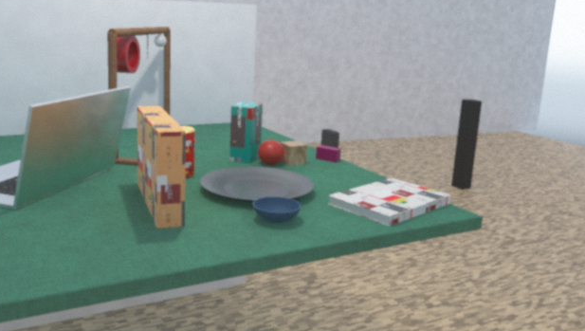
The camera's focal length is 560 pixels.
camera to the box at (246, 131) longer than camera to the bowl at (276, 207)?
Yes.
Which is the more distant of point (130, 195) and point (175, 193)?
point (130, 195)
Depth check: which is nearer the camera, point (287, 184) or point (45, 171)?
point (45, 171)
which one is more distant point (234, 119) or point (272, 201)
point (234, 119)
